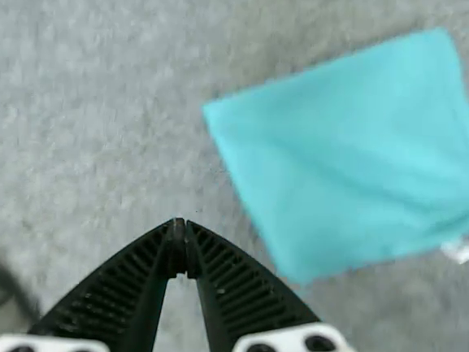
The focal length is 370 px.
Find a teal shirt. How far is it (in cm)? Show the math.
Location: (354, 149)
Edge pixels: (323, 64), (390, 259)
Span in pixels = sqrt((390 - 323)^2 + (259 - 64)^2) = 206 px
True span: about 13.9 cm
Distance = focal length * true span / span in pixels = 370 * 13.9 / 206 = 25.0 cm
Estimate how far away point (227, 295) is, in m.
0.092
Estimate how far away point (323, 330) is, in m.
0.077
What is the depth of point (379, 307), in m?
0.256
